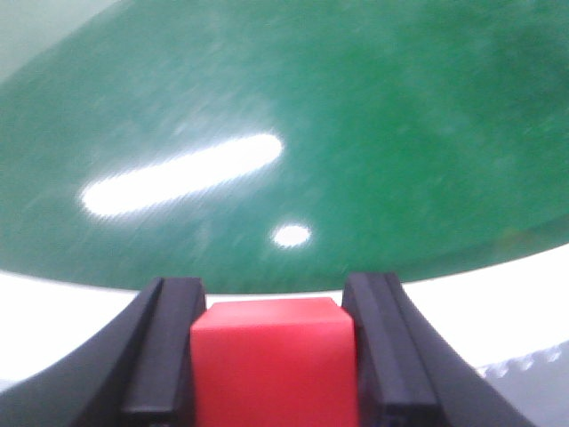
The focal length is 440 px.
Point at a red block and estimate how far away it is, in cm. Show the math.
Location: (273, 362)
Opposite edges: (192, 362), (355, 362)
Size in pixels = 355 − 192 = 163 px
Actual size ≈ 3.4 cm
Distance = focal length × actual size / size in pixels = 440 × 3.4 / 163 = 9.2 cm
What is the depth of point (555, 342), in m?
0.277
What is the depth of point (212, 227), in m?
0.380
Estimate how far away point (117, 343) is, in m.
0.082
